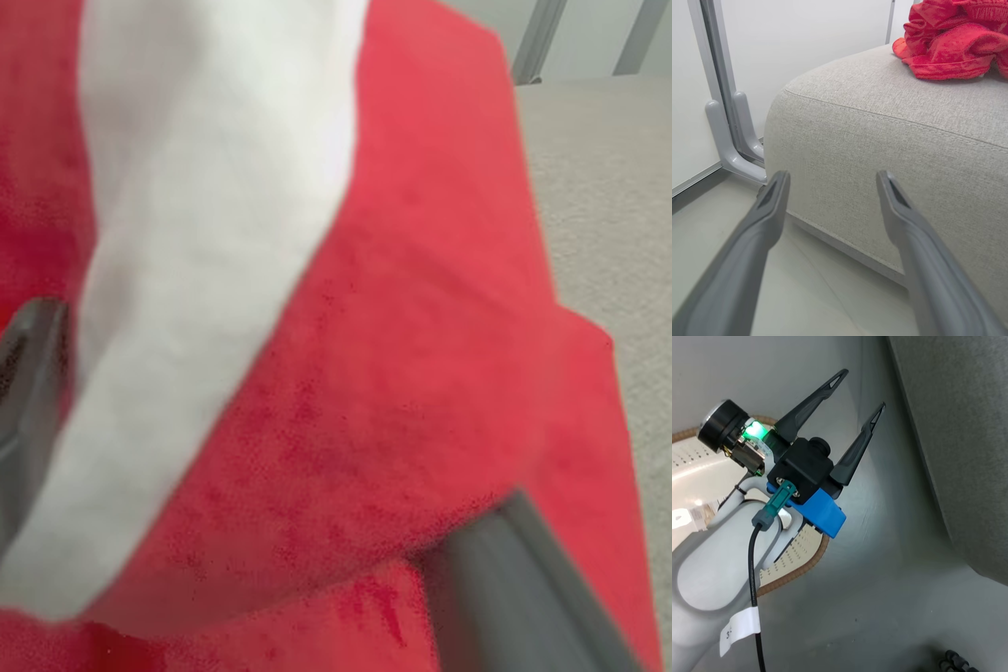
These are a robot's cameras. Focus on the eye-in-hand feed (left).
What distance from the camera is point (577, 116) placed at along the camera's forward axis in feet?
1.708

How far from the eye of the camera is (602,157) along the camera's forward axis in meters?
0.461

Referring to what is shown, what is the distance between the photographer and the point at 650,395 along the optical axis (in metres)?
0.277

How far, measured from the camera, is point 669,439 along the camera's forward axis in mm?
260

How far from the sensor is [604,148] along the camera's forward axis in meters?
0.478

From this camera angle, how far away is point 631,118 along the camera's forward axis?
544 mm

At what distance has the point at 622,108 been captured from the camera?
56.2 centimetres
